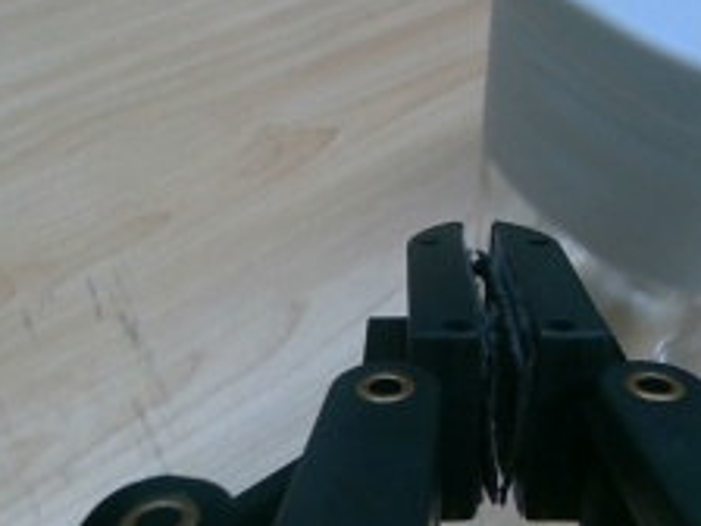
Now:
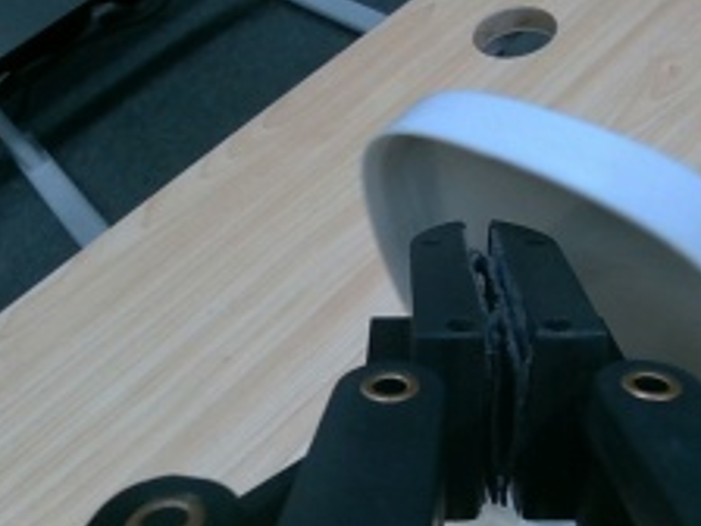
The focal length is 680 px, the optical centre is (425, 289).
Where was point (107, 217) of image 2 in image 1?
hidden
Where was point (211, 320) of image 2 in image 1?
out of view
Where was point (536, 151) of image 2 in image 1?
moved
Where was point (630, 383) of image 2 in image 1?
on the gripper
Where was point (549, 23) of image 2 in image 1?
out of view
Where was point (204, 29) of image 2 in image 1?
out of view
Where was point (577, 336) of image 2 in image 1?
on the gripper
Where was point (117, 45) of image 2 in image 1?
out of view
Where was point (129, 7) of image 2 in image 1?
out of view
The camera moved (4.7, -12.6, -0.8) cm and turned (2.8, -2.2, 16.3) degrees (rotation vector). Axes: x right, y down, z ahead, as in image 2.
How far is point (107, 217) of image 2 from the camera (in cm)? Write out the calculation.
Match in image 1: hidden, so can't triangulate
Estimated depth ≈ 134.9 cm
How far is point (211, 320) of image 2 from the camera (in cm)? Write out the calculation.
Match in image 1: out of view, so can't triangulate
Estimated depth ≈ 32.3 cm
